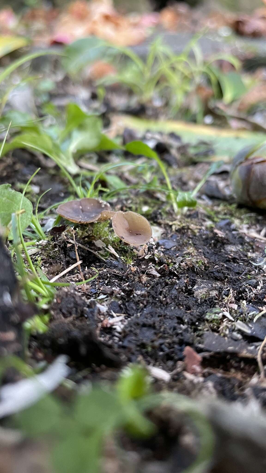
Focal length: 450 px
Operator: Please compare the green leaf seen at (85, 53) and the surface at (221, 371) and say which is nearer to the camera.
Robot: The surface at (221, 371) is closest.
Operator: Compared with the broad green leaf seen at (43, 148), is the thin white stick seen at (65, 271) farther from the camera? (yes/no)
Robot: No
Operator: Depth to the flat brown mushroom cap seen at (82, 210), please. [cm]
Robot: Approximately 13.4 cm.
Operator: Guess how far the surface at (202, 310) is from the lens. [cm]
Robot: Its depth is about 11.4 cm.
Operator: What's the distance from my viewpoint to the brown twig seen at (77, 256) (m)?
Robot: Maybe 0.125 m.
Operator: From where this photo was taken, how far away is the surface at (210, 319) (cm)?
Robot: It's about 11.2 cm away.
